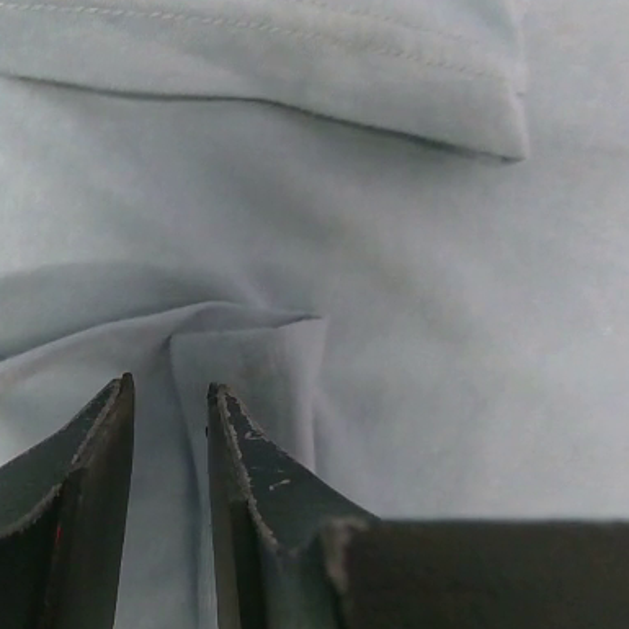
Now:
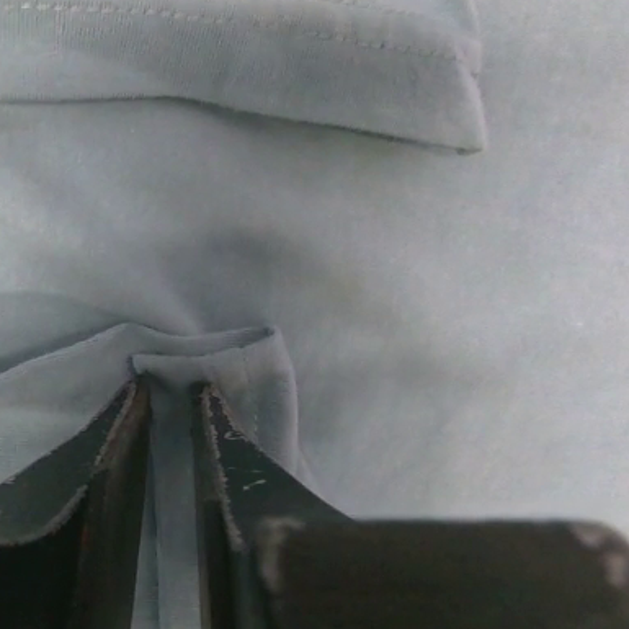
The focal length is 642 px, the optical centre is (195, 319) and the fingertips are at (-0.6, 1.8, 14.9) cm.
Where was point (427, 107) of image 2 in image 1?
[477, 118]
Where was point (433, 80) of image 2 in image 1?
[483, 96]
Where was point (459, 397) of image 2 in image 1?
[493, 390]
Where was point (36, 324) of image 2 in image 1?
[123, 293]
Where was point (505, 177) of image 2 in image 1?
[543, 189]
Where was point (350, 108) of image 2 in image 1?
[411, 116]
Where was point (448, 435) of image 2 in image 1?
[481, 425]
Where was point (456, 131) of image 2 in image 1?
[502, 140]
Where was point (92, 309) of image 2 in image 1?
[173, 283]
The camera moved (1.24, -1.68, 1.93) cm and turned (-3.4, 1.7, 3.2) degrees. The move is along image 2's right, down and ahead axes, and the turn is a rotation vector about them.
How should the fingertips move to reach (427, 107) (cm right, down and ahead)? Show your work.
Match in image 1: (477, 118)
Lens distortion: small
Corrected for the turn = (477, 118) rotated by (3.4, -1.7, -3.2) degrees = (448, 63)
Parallax in y = 63 - 107 = -44 px
Pixels from centre = 63 - 319 = -256 px
Depth = (focal length * move down - pixels from centre * move ahead) / parallax = (642 * (-1.68) - (-256) * 1.93) / (-44) = (-1078.56 - (-494.08)) / (-44) = -584.48 / (-44) = 13.3 cm
Right of the camera = (x - centre x) * depth / focal length = (427 - 195) * 13.3 / 642 = 4.8 cm
Down from the camera = (y - centre y) * depth / focal length = (107 - 319) * 13.3 / 642 = -4.4 cm
Offset = (right, down, depth) - fingertips = (4.8, -4.4, 13.3) - (-0.6, 1.8, 14.9) = (5.4, -6.2, -1.6) cm
Would the fingertips close on that exact spot? no
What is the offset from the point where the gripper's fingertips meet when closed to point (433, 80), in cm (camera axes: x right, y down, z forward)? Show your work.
Match in image 1: (483, 96)
Lens distortion: small
Corrected for the turn = (483, 96) rotated by (3.4, -1.7, -3.2) degrees = (453, 40)
Parallax in y = 40 - 80 = -40 px
Pixels from centre = 40 - 319 = -279 px
Depth = (focal length * move down - pixels from centre * move ahead) / parallax = (642 * (-1.68) - (-279) * 1.93) / (-40) = (-1078.56 - (-538.47)) / (-40) = -540.09 / (-40) = 13.5 cm
Right of the camera = (x - centre x) * depth / focal length = (433 - 195) * 13.5 / 642 = 5.0 cm
Down from the camera = (y - centre y) * depth / focal length = (80 - 319) * 13.5 / 642 = -5.0 cm
Offset = (right, down, depth) - fingertips = (5.0, -5.0, 13.5) - (-0.6, 1.8, 14.9) = (5.6, -6.8, -1.4) cm
Would the fingertips close on that exact spot? no
